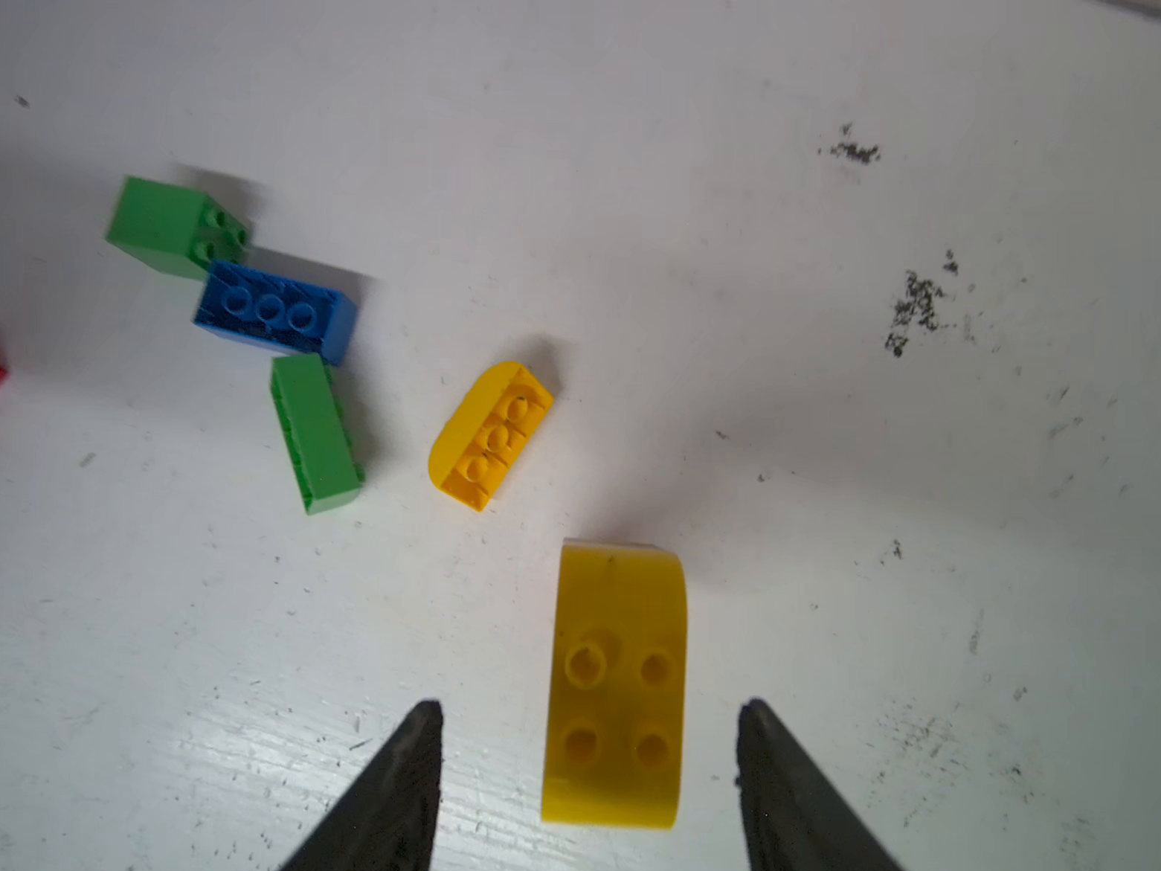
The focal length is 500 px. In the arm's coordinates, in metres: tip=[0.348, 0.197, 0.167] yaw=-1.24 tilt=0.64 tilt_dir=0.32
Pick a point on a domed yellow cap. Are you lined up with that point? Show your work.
Domed yellow cap: pixel (615, 689)
Going straight down, the gripper lands at: (593, 700)
Gap right in the picture ≈ 0.006 m
Gap up in the picture ≈ 0.002 m
Picture right, in the arm's axes = (cos(yaw), sin(yaw)) = (cos(-1.24), sin(-1.24)) = (0.325, -0.946)
Picture up, in the arm's axes = (-sin(yaw), cos(yaw)) = (0.946, 0.325)
Move = gap right × picture right + gap up × picture up = 0.006 × (0.325, -0.946) + 0.002 × (0.946, 0.325) = (0.004, -0.005) m
New position = tip + move = (0.348, 0.197) + (0.004, -0.005) = (0.352, 0.192) m
Distance to move = √(0.004² + (-0.005)²) = 0.006 m
Lined up (within 0.02 m)? 0.006 < 0.02, so yes
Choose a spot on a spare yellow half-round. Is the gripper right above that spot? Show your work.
Spare yellow half-round: pixel (491, 437)
Going straight down, the gripper lands at: (593, 700)
Gap right in the picture ≈ -0.047 m
Gap up in the picture ≈ 0.076 m
Picture right, in the arm's axes = (cos(yaw), sin(yaw)) = (cos(-1.24), sin(-1.24)) = (0.325, -0.946)
Picture up, in the arm's axes = (-sin(yaw), cos(yaw)) = (0.946, 0.325)
Move = gap right × picture right + gap up × picture up = -0.047 × (0.325, -0.946) + 0.076 × (0.946, 0.325) = (0.057, 0.069) m
New position = tip + move = (0.348, 0.197) + (0.057, 0.069) = (0.405, 0.266) m
Distance to move = √(0.057² + 0.069²) = 0.089 m
Lined up (within 0.02 m)? 0.089 ≥ 0.02, so no
